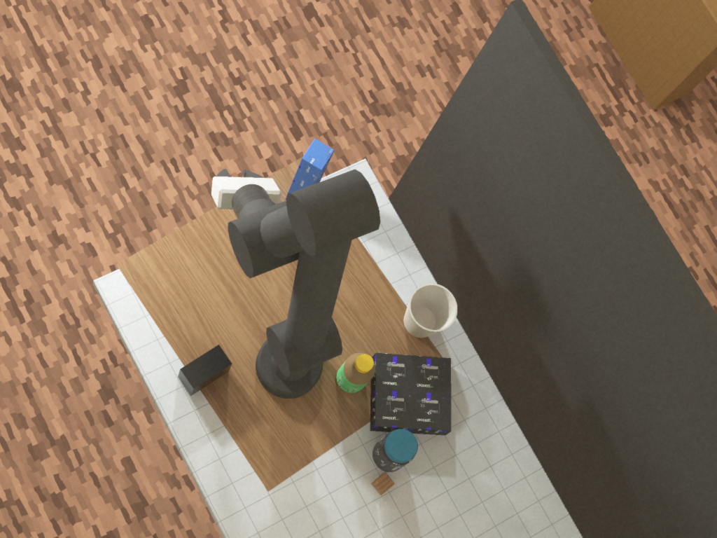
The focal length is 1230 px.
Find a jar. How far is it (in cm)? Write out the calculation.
Pixel: (395, 450)
Edge pixels: (385, 435), (404, 465)
Size in pixels = √((404 - 385)² + (465 - 435)²) = 36 px
Real size ≈ 5.8 cm
Depth = focal length × real size / size in pixels = 1230 × 5.8 / 36 = 198.2 cm
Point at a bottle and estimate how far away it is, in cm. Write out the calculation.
Pixel: (355, 373)
Edge pixels: (344, 362), (366, 384)
Size in pixels = √((366 - 344)² + (384 - 362)²) = 31 px
Real size ≈ 5.1 cm
Depth = focal length × real size / size in pixels = 1230 × 5.1 / 31 = 202.4 cm
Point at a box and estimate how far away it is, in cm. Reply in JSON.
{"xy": [311, 166], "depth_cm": 209.2}
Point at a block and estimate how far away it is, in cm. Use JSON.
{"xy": [382, 483], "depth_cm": 212.2}
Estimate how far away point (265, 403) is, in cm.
213.8
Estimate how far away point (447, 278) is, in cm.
266.1
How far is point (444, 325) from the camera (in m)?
2.187
